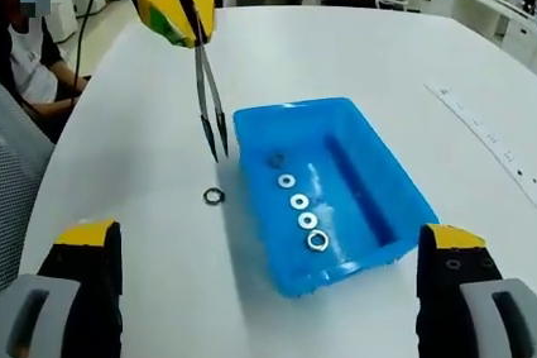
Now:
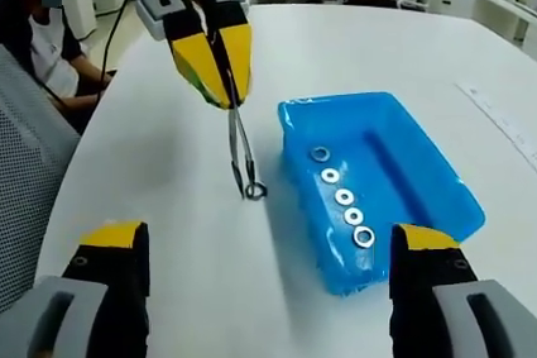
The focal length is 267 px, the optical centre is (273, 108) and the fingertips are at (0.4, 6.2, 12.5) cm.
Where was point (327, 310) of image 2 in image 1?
[281, 311]
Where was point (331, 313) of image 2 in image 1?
[285, 313]
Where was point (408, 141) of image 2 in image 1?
[365, 146]
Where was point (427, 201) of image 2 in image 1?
[384, 206]
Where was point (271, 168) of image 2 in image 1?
[229, 175]
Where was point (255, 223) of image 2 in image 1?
[214, 227]
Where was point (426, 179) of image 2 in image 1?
[382, 183]
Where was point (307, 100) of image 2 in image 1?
[264, 108]
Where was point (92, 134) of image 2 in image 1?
[67, 141]
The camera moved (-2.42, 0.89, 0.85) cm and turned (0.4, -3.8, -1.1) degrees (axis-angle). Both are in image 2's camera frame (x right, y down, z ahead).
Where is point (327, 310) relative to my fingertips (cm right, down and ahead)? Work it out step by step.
Same point in image 1: (281, 311)
Lens distortion: too large to triangulate
Estimated depth ≈ 14.1 cm
Right of the camera ≈ 3.7 cm
Down from the camera ≈ 13.7 cm
From the fingertips = (right, down, depth) − fingertips = (3.7, 13.7, 14.1) − (0.4, 6.2, 12.5) = (3.3, 7.5, 1.6) cm
Between the fingers? no
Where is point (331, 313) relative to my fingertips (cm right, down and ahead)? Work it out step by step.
Same point in image 1: (285, 313)
Lens distortion: too large to triangulate
Estimated depth ≈ 13.9 cm
Right of the camera ≈ 3.9 cm
Down from the camera ≈ 13.9 cm
From the fingertips = (right, down, depth) − fingertips = (3.9, 13.9, 13.9) − (0.4, 6.2, 12.5) = (3.5, 7.7, 1.4) cm
Between the fingers? no
